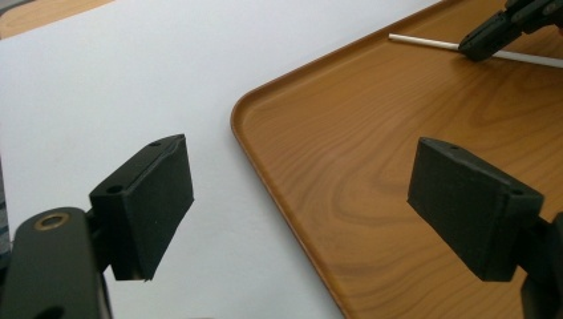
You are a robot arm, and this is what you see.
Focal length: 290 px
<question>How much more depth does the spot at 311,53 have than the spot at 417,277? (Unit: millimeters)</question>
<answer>100</answer>
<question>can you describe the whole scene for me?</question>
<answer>a brown wood-grain tray with rounded corners lies on a white tabletop. two black gripper fingers show in the foreground, and another black gripper-like part at the top right is at a thin, pale stick over the tray.</answer>
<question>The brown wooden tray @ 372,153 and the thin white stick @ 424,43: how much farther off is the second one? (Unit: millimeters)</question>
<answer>52</answer>
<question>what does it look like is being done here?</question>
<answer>handling a thin stick with a gripper</answer>
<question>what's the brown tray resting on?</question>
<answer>it's sitting on a white surface.</answer>
